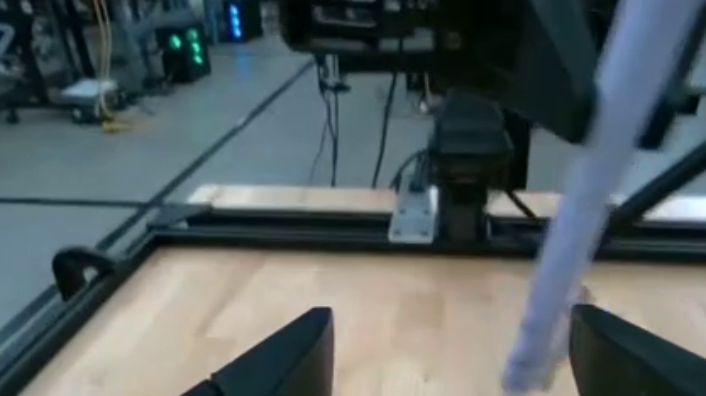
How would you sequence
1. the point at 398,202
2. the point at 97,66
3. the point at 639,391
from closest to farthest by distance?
the point at 639,391 < the point at 398,202 < the point at 97,66

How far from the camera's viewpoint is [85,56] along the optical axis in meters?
4.349

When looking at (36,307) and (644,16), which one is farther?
(36,307)

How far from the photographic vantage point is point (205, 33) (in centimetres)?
543.4

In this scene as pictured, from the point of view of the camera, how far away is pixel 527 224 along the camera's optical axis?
0.627 m

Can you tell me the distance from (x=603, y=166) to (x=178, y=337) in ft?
1.586

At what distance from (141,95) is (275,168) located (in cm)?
202.3

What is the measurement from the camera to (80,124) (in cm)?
395.0

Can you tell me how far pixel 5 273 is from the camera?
7.426 ft

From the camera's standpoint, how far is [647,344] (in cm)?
8.0

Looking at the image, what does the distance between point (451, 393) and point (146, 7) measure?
4.998 m

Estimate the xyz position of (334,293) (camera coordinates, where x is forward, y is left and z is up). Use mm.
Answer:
(568, 18, -100)

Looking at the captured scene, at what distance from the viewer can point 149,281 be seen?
60.6 cm

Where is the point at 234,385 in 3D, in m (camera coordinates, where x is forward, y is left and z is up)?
(0.073, 0.016, -0.025)

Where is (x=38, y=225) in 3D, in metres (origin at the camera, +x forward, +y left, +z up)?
(2.620, 1.440, -0.133)

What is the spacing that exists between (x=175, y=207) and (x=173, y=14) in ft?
15.347

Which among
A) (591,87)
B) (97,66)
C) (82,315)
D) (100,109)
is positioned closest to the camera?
(591,87)

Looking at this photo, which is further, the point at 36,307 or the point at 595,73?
the point at 36,307

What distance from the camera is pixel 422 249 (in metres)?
0.617

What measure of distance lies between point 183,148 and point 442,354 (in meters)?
3.204

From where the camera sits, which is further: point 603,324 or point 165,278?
point 165,278

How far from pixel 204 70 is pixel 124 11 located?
0.800 metres

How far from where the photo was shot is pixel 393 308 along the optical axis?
537mm
